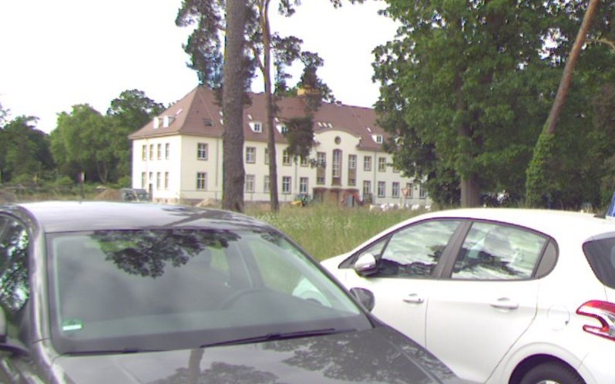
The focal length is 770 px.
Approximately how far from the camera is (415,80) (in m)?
41.9

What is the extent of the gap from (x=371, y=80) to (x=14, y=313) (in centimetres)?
6553

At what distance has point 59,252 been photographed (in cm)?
329

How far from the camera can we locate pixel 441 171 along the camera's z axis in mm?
65254

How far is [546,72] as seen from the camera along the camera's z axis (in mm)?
37859

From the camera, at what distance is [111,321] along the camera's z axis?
496 cm

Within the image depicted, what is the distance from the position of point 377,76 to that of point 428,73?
85.8 feet

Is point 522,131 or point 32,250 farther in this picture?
point 522,131

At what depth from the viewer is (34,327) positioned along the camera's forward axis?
395cm

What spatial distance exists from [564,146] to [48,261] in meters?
37.8

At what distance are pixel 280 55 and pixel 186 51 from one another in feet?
21.1

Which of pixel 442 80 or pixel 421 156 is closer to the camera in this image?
pixel 442 80

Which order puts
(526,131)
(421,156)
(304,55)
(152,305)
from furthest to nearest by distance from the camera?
(421,156), (304,55), (526,131), (152,305)

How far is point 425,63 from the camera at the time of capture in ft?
131

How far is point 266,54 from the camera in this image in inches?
2026

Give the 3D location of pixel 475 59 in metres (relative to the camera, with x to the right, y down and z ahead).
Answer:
(9.77, -7.38, 43.62)

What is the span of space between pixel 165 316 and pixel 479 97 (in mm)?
37182

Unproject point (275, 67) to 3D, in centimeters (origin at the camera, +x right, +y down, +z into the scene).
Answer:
(-198, -821, 5345)

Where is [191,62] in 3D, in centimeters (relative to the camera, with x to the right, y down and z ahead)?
(-729, -812, 5169)

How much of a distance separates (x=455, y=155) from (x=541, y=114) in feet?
20.3

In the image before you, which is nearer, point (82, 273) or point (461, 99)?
point (82, 273)

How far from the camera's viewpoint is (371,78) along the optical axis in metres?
67.3

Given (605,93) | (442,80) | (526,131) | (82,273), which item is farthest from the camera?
(442,80)
